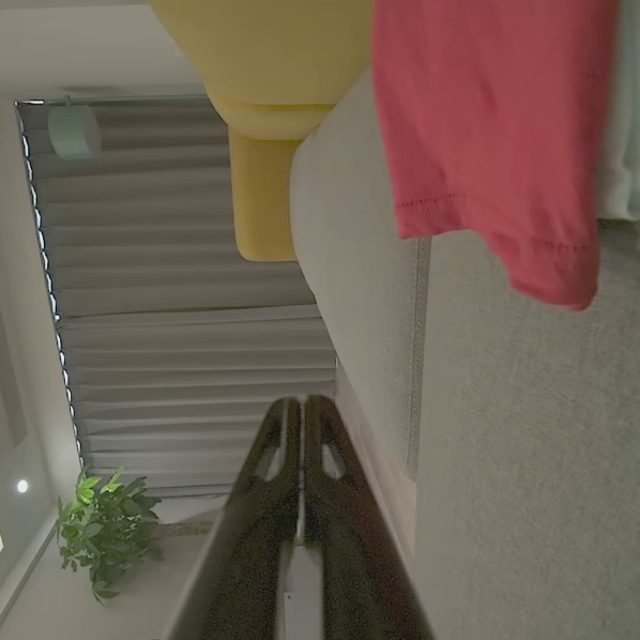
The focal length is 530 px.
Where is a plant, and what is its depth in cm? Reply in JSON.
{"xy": [108, 517], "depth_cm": 340.7}
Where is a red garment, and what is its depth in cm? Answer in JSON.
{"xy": [493, 14], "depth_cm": 15.3}
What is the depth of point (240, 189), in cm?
271.7
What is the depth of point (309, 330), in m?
3.848
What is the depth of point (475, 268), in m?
0.279
